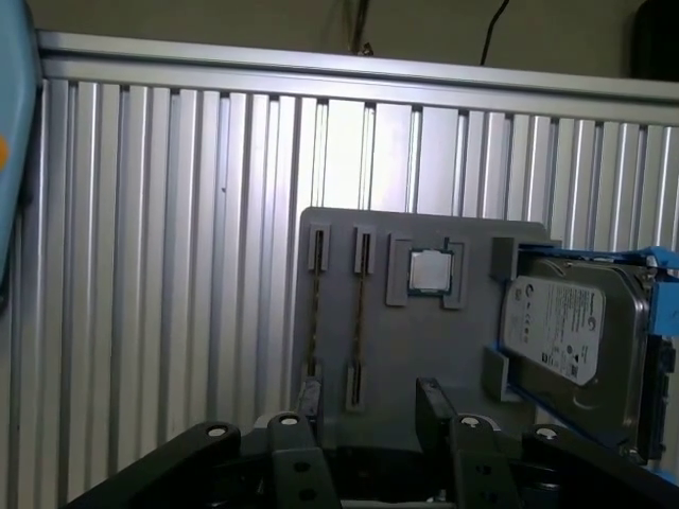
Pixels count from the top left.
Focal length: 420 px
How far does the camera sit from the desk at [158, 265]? 34.2 centimeters or so.
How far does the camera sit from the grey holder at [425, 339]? 34.7 centimeters or so.
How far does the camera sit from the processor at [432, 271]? 33.4 centimeters or so.
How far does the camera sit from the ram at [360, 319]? 34.0 centimeters or so.
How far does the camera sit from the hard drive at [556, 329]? 27.0 centimeters or so.
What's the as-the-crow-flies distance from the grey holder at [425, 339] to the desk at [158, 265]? Roughly 22.8 centimeters.
